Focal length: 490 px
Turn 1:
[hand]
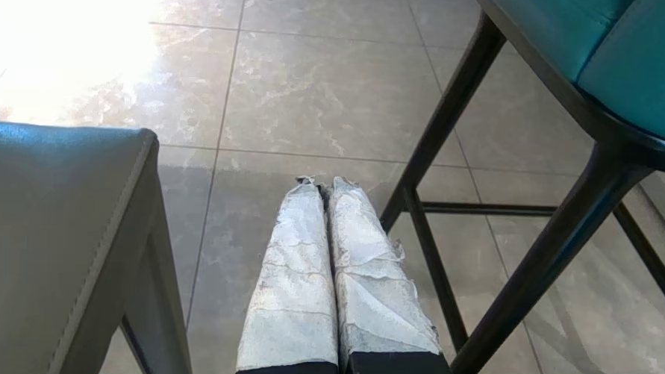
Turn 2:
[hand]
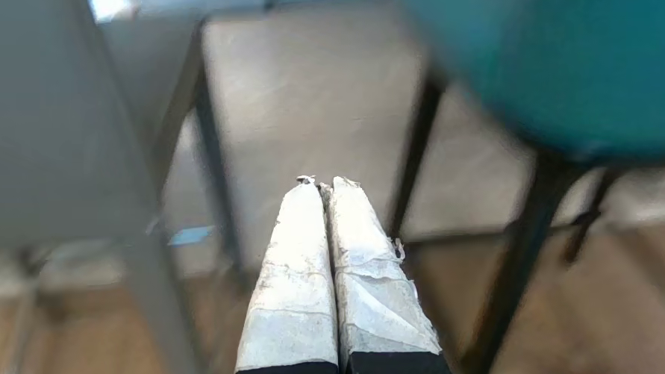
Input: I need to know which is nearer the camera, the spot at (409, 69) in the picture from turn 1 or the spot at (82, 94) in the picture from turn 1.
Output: spot at (82, 94) in the picture from turn 1
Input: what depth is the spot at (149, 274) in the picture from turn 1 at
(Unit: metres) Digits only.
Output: 0.31
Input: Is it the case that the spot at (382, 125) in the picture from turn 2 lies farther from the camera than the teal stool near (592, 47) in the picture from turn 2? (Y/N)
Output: Y
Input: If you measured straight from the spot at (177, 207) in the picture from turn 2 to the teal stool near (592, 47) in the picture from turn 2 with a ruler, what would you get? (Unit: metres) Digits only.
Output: 1.04
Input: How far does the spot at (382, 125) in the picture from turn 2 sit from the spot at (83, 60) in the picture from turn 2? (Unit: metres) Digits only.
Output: 1.30
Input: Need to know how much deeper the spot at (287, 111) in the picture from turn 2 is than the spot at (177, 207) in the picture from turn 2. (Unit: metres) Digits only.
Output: 0.39
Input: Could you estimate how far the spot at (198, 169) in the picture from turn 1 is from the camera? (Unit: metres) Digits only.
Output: 1.06
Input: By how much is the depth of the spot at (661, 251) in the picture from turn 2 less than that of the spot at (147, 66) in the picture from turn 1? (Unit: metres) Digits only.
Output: 0.25
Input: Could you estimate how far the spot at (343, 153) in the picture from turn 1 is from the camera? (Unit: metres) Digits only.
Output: 1.18
